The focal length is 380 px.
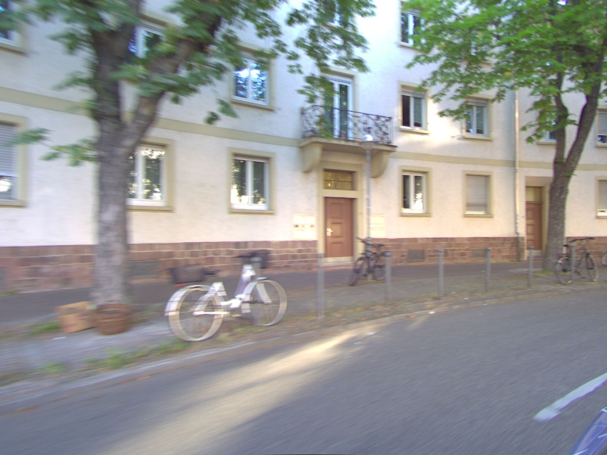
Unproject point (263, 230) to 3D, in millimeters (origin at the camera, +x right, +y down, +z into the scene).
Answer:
(-1171, 82, 11118)

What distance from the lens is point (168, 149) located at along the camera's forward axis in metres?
9.65

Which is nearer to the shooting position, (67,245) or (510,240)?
(67,245)

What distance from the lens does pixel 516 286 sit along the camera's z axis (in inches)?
354

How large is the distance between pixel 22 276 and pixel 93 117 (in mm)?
4232

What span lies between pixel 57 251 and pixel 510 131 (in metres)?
16.0

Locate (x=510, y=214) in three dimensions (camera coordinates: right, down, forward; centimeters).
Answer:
(846, -50, 1518)

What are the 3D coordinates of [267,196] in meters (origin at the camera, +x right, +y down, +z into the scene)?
(-1.09, -0.90, 11.45)

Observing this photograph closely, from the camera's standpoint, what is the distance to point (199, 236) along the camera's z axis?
10106 mm

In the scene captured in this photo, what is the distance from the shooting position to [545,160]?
15.6 m

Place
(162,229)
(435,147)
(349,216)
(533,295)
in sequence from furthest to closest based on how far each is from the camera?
1. (435,147)
2. (349,216)
3. (162,229)
4. (533,295)

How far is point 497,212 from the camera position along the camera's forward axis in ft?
49.3

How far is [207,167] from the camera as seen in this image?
403 inches

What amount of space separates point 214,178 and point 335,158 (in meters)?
4.15

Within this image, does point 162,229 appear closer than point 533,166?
Yes

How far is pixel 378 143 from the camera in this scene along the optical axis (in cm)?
1194

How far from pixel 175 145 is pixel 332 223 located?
5.46m

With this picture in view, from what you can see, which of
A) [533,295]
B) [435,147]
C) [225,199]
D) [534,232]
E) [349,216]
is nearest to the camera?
[533,295]

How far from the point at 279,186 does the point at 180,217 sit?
308 centimetres

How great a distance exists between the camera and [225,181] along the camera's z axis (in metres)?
10.5

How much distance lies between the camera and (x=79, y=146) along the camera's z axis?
594 centimetres

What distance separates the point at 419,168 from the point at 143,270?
9840 mm

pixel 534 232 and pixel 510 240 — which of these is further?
pixel 534 232
